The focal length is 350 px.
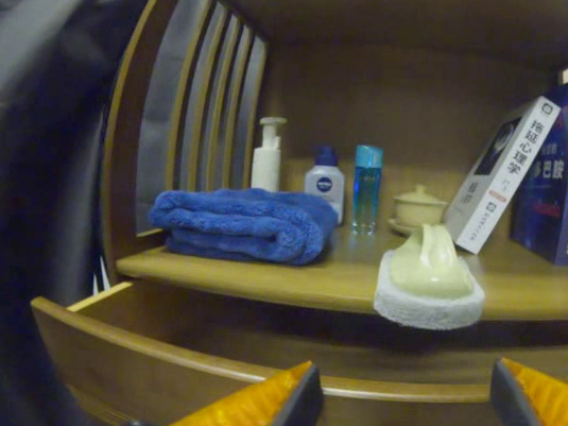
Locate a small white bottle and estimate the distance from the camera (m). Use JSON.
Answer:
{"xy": [326, 182], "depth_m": 0.501}

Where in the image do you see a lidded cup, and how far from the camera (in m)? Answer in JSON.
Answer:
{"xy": [417, 207], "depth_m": 0.435}

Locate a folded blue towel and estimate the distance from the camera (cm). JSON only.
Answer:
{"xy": [244, 226], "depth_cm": 30.9}

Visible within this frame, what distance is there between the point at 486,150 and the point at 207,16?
468 mm

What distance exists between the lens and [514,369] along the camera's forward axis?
10.4 centimetres

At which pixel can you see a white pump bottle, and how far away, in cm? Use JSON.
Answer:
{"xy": [268, 153], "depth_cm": 51.8}

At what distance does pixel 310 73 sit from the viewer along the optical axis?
1.865 ft

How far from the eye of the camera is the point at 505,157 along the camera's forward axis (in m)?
0.35

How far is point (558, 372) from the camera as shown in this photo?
0.24 m

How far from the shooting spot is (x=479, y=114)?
19.43 inches

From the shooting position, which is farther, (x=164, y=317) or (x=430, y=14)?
(x=430, y=14)

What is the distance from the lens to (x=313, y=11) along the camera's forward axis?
0.42 m

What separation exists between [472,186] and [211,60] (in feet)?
1.35

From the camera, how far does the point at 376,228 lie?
20.26 inches

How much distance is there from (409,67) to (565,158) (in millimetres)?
325

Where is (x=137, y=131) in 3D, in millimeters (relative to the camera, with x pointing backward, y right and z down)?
(-305, -147, -88)

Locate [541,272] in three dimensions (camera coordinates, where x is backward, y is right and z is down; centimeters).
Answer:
(-28.6, 26.6, 7.1)

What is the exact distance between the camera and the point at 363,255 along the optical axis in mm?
358

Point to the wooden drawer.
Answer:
[401, 419]

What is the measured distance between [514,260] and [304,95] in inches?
17.75

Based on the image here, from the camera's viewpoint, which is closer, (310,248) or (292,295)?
(292,295)

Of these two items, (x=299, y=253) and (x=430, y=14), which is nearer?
(x=299, y=253)
